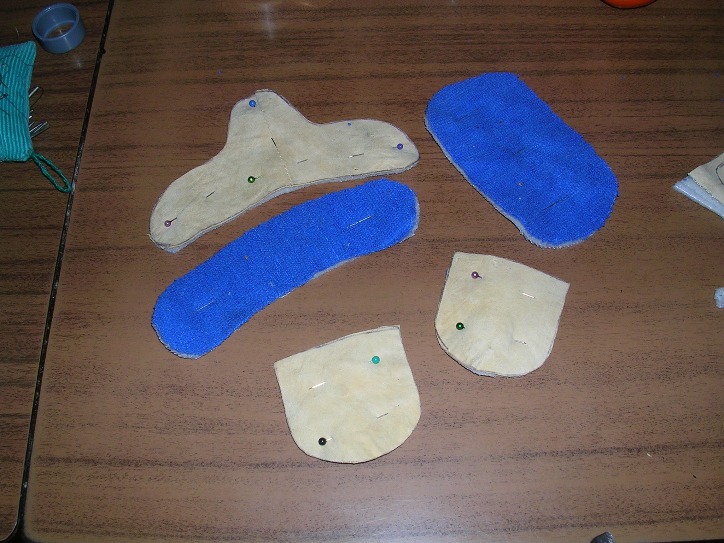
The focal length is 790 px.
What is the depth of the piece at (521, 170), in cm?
48.5
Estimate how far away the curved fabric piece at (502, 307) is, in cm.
44.3
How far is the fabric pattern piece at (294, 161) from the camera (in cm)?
48.5
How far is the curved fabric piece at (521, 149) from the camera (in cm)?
48.5
